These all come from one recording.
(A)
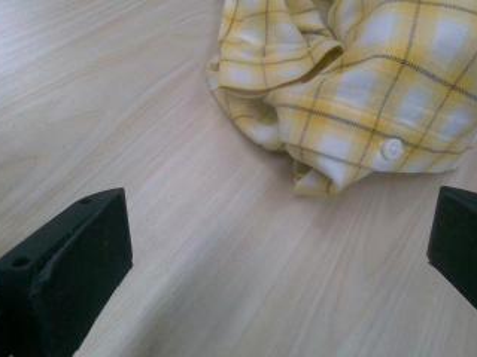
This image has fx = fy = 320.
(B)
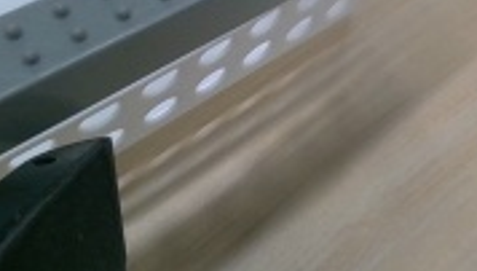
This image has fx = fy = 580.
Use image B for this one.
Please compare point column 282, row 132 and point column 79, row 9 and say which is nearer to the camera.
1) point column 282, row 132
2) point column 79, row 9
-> 2
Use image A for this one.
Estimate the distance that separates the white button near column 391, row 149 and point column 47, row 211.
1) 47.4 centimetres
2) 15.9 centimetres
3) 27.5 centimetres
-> 2
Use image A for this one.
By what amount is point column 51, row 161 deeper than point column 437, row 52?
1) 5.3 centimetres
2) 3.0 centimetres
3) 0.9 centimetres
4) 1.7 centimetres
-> 2
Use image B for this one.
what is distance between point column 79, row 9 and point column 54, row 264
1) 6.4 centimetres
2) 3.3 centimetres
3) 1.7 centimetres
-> 2
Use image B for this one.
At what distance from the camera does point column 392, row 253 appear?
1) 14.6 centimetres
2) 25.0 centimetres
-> 1
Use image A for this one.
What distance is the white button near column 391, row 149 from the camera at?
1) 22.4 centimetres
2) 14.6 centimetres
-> 2
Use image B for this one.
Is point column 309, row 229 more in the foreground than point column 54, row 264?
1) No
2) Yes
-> 1
